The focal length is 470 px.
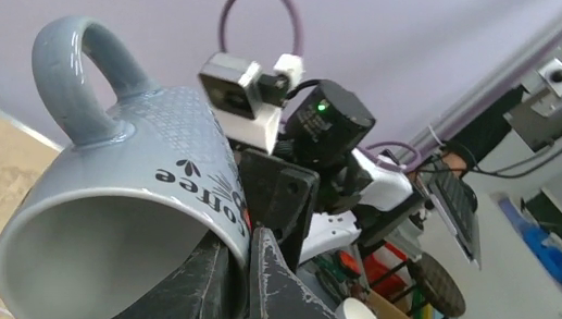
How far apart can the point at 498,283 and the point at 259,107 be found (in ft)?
7.215

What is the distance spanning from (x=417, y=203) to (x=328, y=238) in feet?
0.485

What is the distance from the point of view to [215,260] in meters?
0.109

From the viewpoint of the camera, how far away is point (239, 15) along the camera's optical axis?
0.734 m

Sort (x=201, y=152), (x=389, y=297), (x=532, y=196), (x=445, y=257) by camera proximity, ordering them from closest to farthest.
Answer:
(x=201, y=152)
(x=389, y=297)
(x=445, y=257)
(x=532, y=196)

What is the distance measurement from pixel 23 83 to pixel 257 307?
32.02 inches

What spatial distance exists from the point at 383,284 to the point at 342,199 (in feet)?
5.451

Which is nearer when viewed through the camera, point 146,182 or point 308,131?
point 146,182

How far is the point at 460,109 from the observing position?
819 millimetres

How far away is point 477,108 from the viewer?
0.817m

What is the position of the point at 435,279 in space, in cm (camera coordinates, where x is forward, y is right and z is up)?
(181.0, 58.9, -45.7)

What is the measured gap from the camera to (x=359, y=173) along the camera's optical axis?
49.8 centimetres

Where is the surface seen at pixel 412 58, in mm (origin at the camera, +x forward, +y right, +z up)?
(781, 217, 167)

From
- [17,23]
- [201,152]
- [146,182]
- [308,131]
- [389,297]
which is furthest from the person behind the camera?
[389,297]

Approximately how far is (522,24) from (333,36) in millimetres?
307

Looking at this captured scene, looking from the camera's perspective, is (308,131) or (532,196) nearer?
(308,131)

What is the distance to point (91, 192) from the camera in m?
0.109

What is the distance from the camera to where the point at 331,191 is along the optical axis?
1.464 feet

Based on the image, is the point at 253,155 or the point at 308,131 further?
the point at 308,131

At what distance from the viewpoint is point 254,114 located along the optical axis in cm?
34.3

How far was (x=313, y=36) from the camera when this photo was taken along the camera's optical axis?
0.750 m

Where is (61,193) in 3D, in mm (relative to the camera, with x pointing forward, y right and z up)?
(110, -53, -8)

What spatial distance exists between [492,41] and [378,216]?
1.147 ft
